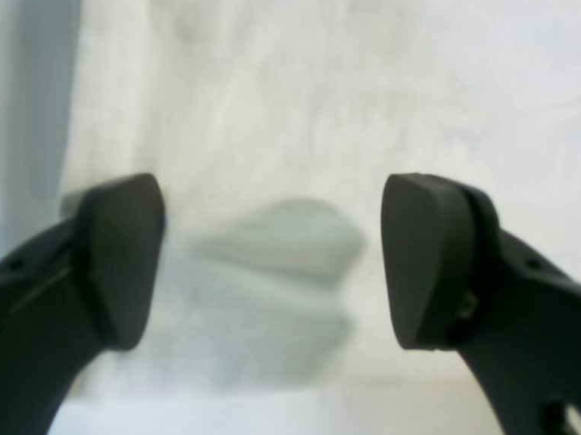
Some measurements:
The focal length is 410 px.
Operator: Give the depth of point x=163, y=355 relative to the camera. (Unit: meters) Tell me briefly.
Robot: Depth: 0.121m.
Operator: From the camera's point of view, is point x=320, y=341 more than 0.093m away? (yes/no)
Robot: yes
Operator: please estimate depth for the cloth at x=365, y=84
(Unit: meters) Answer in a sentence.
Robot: It's roughly 0.143m from the lens.
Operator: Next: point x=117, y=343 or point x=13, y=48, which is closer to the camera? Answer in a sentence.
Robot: Point x=117, y=343 sits closer.
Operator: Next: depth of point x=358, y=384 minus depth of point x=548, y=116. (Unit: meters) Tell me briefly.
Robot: About -0.027m.
